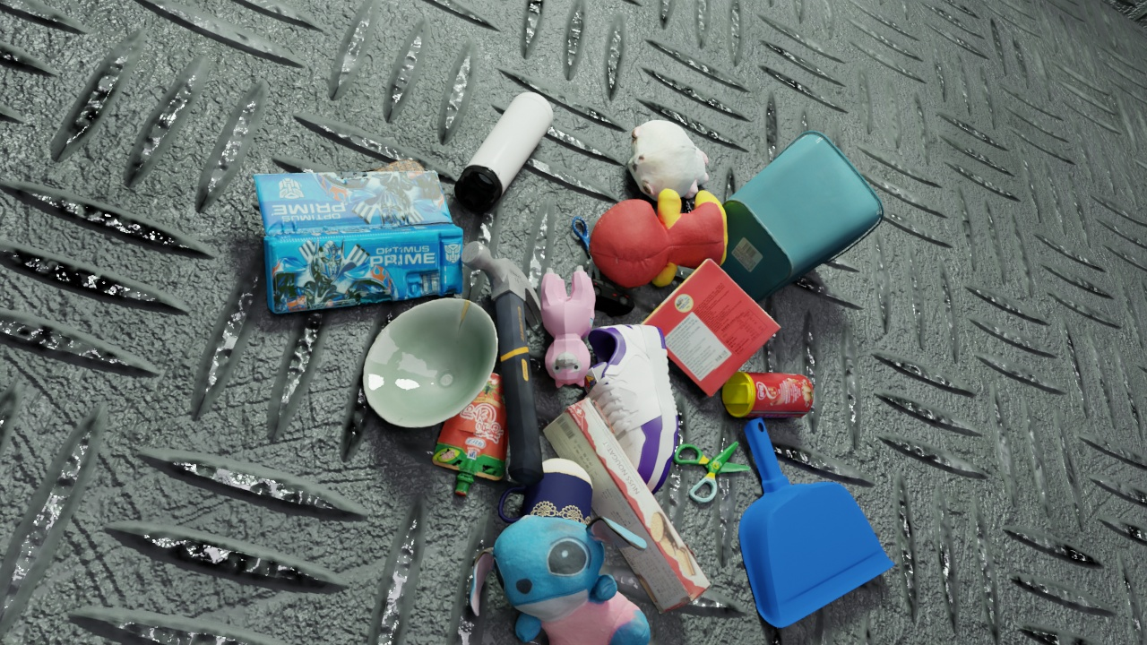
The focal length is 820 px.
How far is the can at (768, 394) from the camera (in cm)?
121.5
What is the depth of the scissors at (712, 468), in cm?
114.4
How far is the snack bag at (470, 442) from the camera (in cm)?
100.1
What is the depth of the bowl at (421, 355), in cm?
99.1
